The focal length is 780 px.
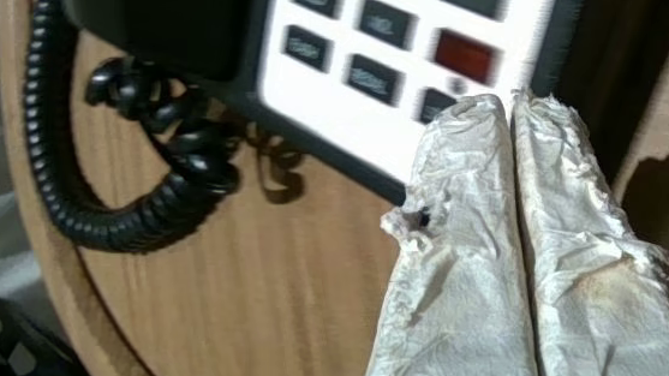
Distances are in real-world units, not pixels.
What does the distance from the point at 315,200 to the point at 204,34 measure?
57mm

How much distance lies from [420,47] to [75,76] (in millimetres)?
207

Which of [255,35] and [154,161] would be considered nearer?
[255,35]

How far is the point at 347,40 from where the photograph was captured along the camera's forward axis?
17.0 centimetres

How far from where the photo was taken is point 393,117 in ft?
0.533

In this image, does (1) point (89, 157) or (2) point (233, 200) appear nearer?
(2) point (233, 200)

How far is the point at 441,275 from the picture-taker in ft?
0.283

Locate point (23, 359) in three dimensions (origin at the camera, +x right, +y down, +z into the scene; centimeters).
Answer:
(-20.4, 11.4, 54.8)

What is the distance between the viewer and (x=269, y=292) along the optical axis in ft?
0.787

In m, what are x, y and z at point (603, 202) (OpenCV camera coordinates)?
(0.033, 0.002, 0.091)

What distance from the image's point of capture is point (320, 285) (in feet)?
0.736

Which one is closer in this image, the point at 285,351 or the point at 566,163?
the point at 566,163

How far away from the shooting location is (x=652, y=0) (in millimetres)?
152

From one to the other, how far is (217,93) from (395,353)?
0.139 m

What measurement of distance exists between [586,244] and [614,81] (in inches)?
2.70

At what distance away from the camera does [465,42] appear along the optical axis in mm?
147

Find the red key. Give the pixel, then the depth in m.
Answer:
(465, 55), 0.147 m

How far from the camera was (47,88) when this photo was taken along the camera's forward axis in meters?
0.318
